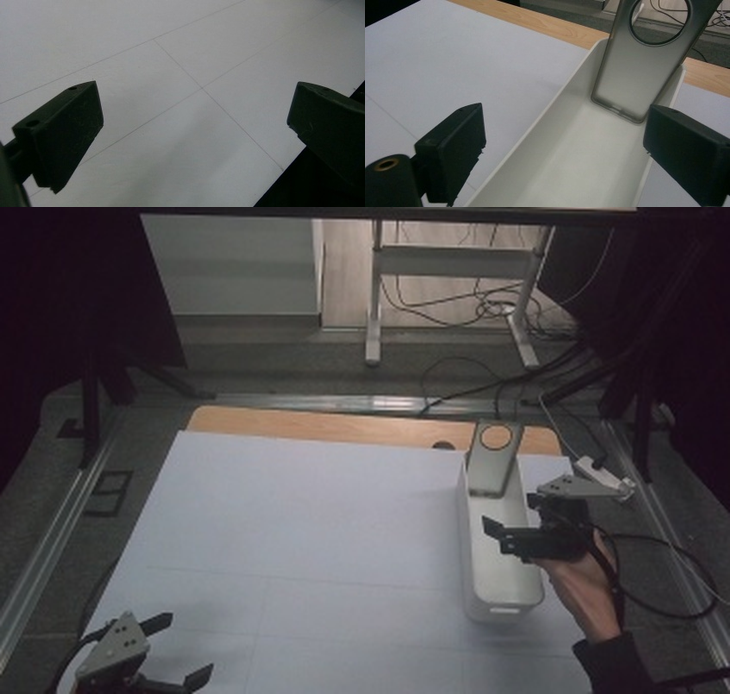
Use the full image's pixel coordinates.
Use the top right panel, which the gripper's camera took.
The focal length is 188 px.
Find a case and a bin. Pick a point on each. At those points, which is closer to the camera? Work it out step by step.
Case: at (641, 72), depth: about 22.2 cm
Bin: at (537, 129), depth: about 17.8 cm
Compare the depths: 17.8 < 22.2
Answer: bin
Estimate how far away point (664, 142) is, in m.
0.084
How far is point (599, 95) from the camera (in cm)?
27.4
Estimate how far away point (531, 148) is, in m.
0.186
